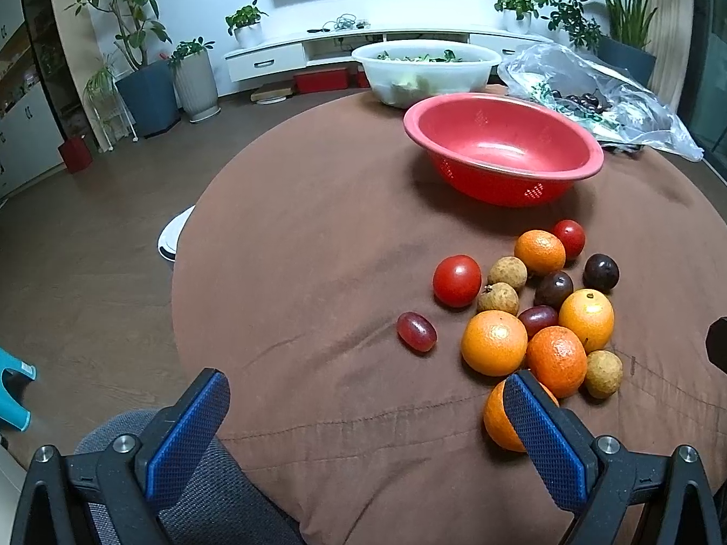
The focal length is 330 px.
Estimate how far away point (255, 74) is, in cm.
171.1
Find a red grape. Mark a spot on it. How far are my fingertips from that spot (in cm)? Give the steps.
Where the fingertips would meet: pixel (365, 365), depth ≈ 13.1 cm
Red grape: pixel (417, 332), depth ≈ 18.8 cm
Ahead = object depth − fingertip depth = 18.8 − 13.1 = 5.7 cm
Right of the fingertips ≈ 3.0 cm
Down from the fingertips ≈ -0.4 cm
Distance = √(ahead² + right² + down²) = √(5.7² + 3.0² + (-0.4)²) = 6.5 cm
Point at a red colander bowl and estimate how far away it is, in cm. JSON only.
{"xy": [500, 149], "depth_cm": 33.9}
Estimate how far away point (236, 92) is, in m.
2.040
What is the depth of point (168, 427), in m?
0.071
